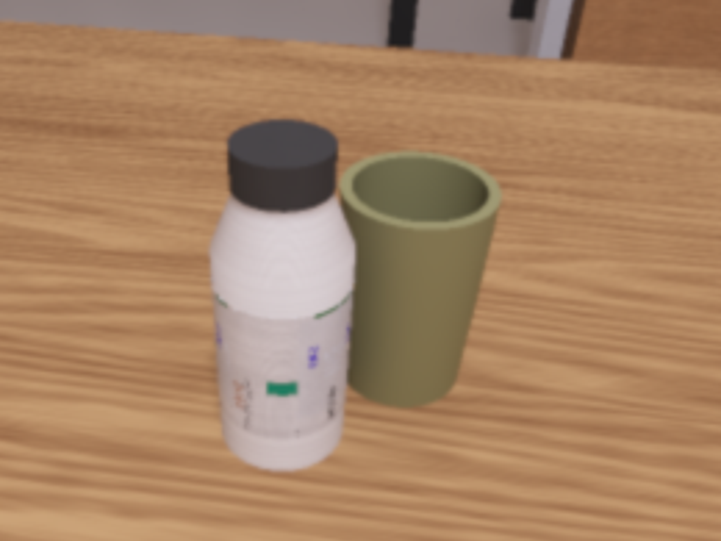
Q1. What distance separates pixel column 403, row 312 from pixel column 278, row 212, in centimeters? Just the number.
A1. 6.8

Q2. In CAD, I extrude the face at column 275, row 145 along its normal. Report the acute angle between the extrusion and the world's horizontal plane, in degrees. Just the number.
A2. 90

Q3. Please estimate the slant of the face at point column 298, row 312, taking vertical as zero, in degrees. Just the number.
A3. 0

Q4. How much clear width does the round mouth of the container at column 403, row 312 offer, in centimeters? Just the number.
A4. 4.4

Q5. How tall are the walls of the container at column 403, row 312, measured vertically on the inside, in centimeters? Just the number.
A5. 7.1

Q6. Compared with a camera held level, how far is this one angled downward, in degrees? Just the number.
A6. 34

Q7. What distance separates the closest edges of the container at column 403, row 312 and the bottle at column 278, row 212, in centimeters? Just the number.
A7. 0.7

